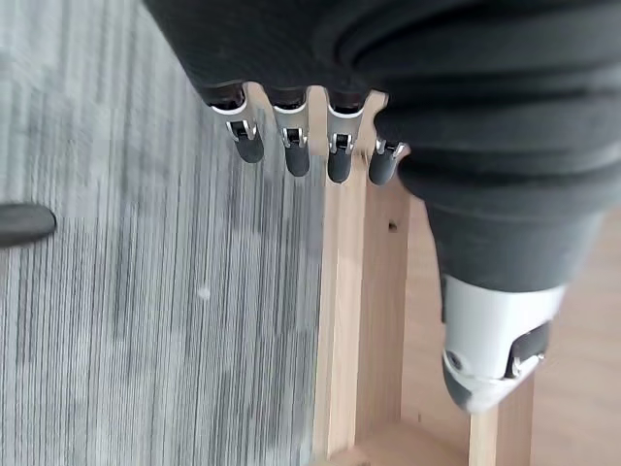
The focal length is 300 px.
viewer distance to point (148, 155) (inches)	22.4
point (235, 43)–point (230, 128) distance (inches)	2.8
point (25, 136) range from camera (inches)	18.0
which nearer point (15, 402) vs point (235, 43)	point (235, 43)
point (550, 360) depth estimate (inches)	29.2
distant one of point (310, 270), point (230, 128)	point (310, 270)
